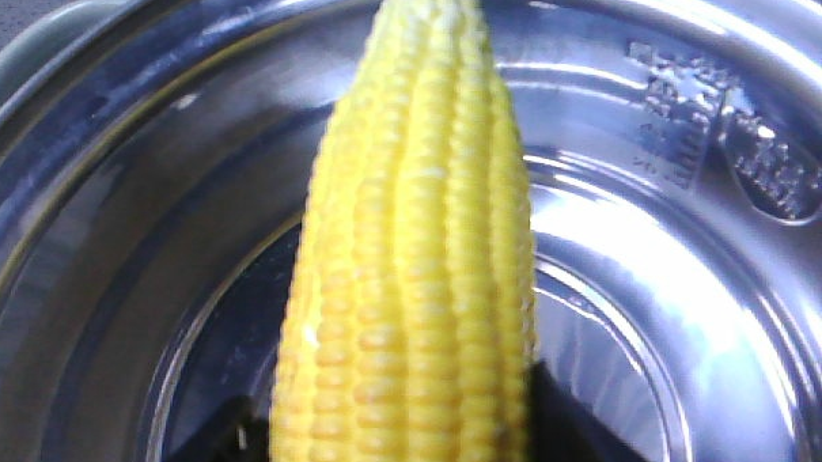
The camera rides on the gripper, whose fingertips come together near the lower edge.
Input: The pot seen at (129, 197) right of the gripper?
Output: No.
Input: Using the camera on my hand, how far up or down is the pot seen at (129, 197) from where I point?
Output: Up: 2.3 cm.
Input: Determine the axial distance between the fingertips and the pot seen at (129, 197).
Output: 7.8 cm.
